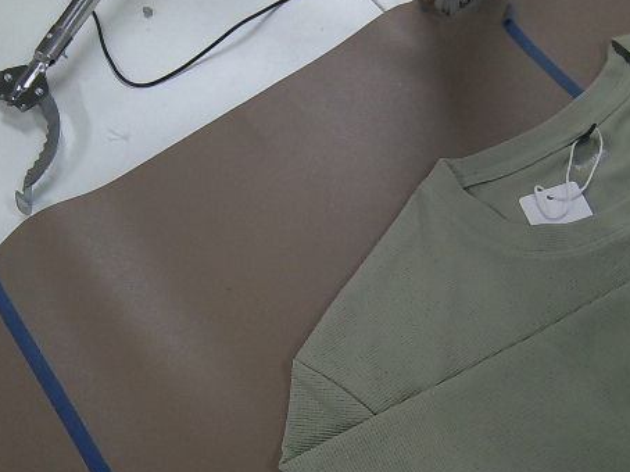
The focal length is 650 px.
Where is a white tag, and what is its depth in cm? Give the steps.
Position in the image: (575, 208)
Opposite edges: (526, 215), (584, 197)
Size in the image = √((584 − 526)² + (215 − 197)²) = 61 px
Actual size ≈ 4.1 cm
Distance = focal length × actual size / size in the image = 650 × 4.1 / 61 = 43.7 cm
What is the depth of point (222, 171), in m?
0.44
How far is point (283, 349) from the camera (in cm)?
39.3
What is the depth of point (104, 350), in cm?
39.6
